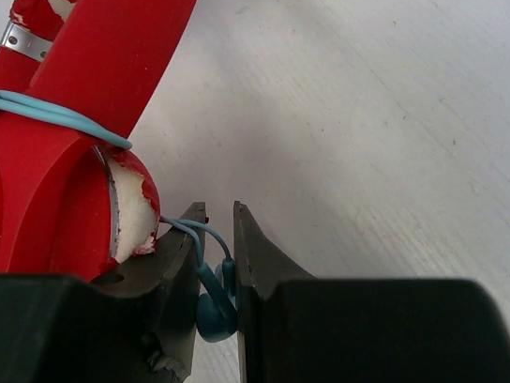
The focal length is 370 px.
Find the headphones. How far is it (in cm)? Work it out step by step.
Pixel: (217, 307)
Endpoints: (191, 221), (229, 336)
Apparent size = sqrt((229 - 191)^2 + (336 - 221)^2) = 121 px
Physical size: about 3.6 cm
Depth = focal length * physical size / apparent size = 370 * 3.6 / 121 = 11.0 cm
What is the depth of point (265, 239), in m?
0.105
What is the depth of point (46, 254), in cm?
8.1
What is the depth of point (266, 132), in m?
0.207
